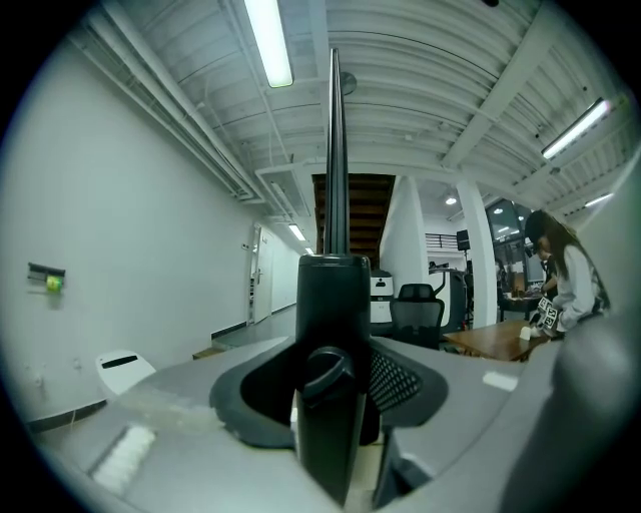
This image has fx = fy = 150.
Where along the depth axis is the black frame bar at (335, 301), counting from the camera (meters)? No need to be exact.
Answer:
Roughly 0.10 meters
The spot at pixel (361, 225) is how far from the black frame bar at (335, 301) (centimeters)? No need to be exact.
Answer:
Roughly 272 centimeters
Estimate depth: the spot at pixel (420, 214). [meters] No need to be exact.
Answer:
Roughly 1.64 meters
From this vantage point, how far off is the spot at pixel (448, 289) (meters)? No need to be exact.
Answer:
Roughly 1.69 meters
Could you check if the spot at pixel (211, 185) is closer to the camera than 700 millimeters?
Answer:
No
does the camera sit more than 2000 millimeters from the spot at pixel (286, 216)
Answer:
Yes
